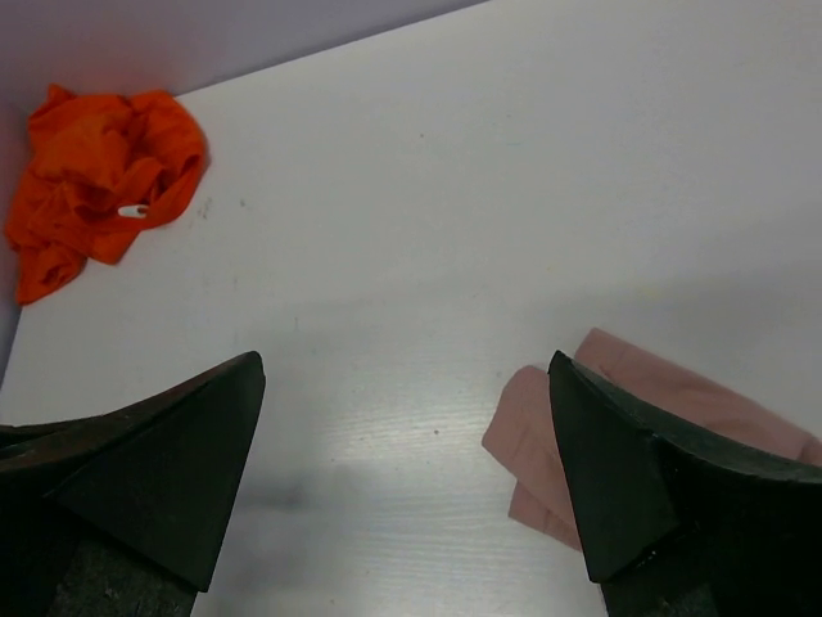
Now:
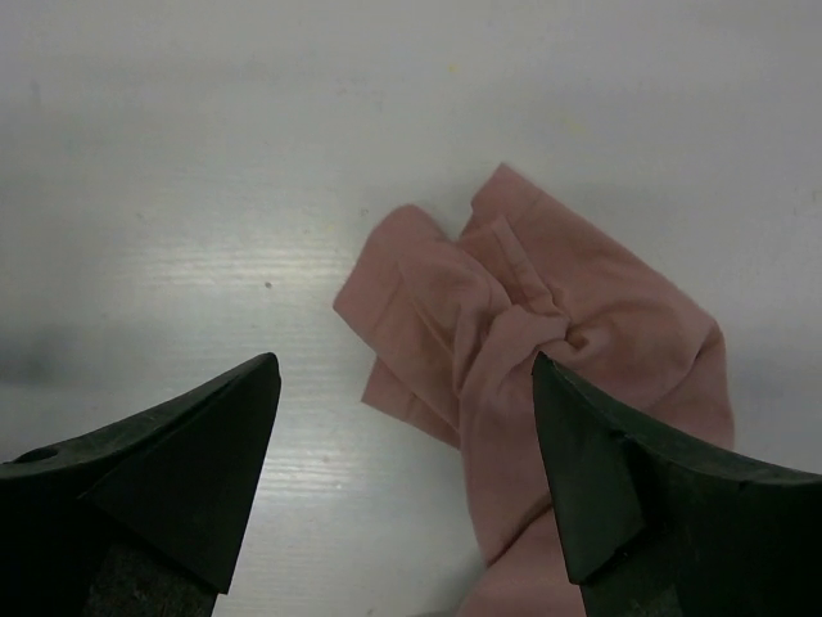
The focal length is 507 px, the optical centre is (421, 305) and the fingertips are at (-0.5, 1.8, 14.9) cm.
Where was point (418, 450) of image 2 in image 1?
[558, 559]
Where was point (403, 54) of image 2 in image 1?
[515, 265]
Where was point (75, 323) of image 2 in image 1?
[316, 466]
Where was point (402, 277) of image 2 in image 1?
[529, 418]
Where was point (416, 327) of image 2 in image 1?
[544, 456]
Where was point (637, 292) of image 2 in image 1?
[725, 414]
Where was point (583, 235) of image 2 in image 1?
[670, 374]
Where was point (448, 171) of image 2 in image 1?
[555, 338]
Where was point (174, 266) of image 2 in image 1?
[374, 423]
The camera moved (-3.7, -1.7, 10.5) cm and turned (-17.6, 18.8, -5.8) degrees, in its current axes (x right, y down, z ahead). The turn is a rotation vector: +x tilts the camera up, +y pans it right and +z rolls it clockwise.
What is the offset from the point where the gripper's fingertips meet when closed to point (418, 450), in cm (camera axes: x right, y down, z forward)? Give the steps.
Match in image 1: (558, 559)
Lens distortion: small
Without the rotation = (558, 559) rotated by (17.6, -18.8, 5.8) degrees = (367, 384)
Parallax in y = 384 − 450 = -66 px
Pixels from centre = 384 − 305 = 79 px
Depth = (focal length × move down − pixels from centre × move ahead) ÷ parallax = (507 × (-1.7) − 79 × 10.5) ÷ (-66) = (-861.9 − 829.5) ÷ (-66) = -1691.4 ÷ (-66) = 25.6 cm
Right of the camera = (x − centre x) × depth ÷ focal length = (418 − 421) × 25.6 ÷ 507 = -0.2 cm
Down from the camera = (y − centre y) × depth ÷ focal length = (450 − 305) × 25.6 ÷ 507 = 7.3 cm
From the fingertips = (right, down, depth) − fingertips = (-0.2, 7.3, 25.6) − (-0.5, 1.8, 14.9) = (0.3, 5.5, 10.7) cm
Between the fingers? no
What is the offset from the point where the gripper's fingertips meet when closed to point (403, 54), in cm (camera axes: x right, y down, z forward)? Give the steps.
Match in image 1: (515, 265)
Lens distortion: small
Without the rotation = (515, 265) rotated by (17.6, -18.8, 5.8) degrees = (359, 101)
Parallax in y = 101 − 54 = 47 px
Pixels from centre = 101 − 305 = -204 px
Depth = (focal length × move down − pixels from centre × move ahead) ÷ parallax = (507 × (-1.7) − (-204) × 10.5) ÷ 47 = (-861.9 − (-2142)) ÷ 47 = 1280.1 ÷ 47 = 27.2 cm
Right of the camera = (x − centre x) × depth ÷ focal length = (403 − 421) × 27.2 ÷ 507 = -1.0 cm
Down from the camera = (y − centre y) × depth ÷ focal length = (54 − 305) × 27.2 ÷ 507 = -13.5 cm
From the fingertips = (right, down, depth) − fingertips = (-1.0, -13.5, 27.2) − (-0.5, 1.8, 14.9) = (-0.5, -15.3, 12.3) cm
Between the fingers? no
